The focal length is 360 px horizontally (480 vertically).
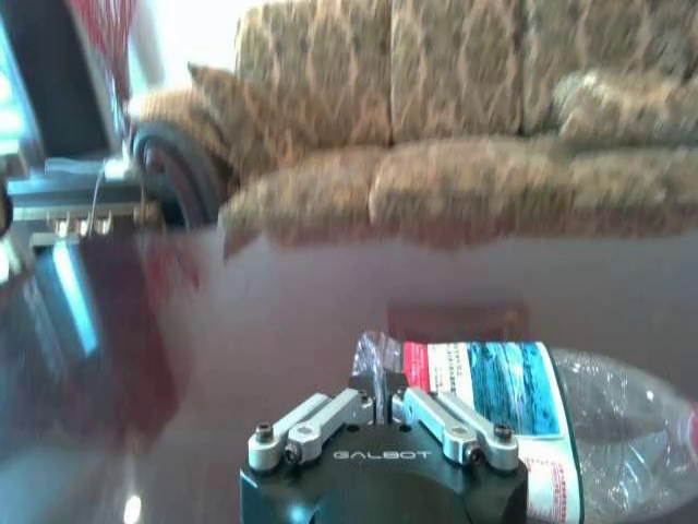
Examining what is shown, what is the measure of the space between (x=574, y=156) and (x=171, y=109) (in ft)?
4.43

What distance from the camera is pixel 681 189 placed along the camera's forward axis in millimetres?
900

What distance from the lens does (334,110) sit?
5.352 feet

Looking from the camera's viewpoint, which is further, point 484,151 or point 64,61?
point 64,61

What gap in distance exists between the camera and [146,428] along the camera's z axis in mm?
358

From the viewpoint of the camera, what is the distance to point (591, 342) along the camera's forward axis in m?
0.38

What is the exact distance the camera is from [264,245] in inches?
28.30

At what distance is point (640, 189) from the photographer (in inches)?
36.20

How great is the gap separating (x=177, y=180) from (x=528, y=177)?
3.739 feet

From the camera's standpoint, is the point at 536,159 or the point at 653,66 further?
the point at 653,66

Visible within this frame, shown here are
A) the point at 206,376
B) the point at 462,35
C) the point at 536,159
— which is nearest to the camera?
the point at 206,376

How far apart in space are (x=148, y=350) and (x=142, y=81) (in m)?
2.25

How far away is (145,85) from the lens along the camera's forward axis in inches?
86.88

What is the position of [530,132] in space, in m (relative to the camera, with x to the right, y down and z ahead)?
(0.743, -0.427, 1.462)

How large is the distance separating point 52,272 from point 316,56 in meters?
1.25

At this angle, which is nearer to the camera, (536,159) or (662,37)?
(536,159)

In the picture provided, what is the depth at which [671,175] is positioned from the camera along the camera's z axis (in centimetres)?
92.3

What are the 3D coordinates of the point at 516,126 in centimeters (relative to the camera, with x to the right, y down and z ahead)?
(68.8, -45.0, 147.2)

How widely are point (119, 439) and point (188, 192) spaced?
102.5cm

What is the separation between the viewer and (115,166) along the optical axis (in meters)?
1.43

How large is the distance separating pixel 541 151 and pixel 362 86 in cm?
79.2

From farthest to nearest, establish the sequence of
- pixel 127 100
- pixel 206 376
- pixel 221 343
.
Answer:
pixel 127 100 > pixel 221 343 > pixel 206 376

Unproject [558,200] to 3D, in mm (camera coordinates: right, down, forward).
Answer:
(565, -142, 959)
